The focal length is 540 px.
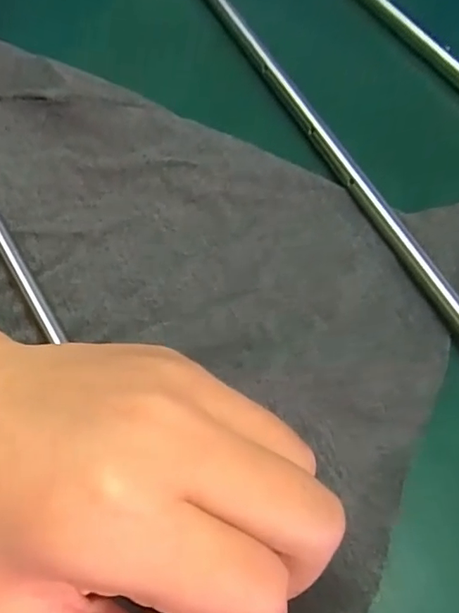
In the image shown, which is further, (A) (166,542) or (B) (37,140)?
(B) (37,140)

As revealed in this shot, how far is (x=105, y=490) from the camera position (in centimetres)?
9.5

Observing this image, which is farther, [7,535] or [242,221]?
[242,221]

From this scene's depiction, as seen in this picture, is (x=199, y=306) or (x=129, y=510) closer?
(x=129, y=510)

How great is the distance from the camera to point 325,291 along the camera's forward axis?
7.60 inches

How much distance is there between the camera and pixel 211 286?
0.637 ft

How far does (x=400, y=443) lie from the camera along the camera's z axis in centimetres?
16.9

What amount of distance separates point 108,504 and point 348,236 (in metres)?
0.14

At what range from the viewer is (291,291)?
19.3 cm

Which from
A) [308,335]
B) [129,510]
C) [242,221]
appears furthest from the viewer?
[242,221]

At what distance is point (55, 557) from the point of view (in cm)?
9.4

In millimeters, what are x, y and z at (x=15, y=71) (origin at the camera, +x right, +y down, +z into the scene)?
(-88, -95, 231)

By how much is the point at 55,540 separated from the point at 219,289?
115 mm

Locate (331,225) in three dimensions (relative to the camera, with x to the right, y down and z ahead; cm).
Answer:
(3.8, -2.9, 20.9)

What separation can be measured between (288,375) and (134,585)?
9.2 centimetres

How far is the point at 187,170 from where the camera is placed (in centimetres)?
21.6

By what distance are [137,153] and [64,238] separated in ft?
0.15

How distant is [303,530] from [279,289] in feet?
0.32

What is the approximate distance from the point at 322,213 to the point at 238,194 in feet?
0.11

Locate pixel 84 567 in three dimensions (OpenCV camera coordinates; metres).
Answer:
(-0.027, 0.048, 0.093)

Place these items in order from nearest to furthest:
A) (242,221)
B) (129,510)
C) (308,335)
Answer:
1. (129,510)
2. (308,335)
3. (242,221)

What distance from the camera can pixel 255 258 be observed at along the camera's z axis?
19.9cm

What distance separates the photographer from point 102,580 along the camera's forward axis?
0.308ft
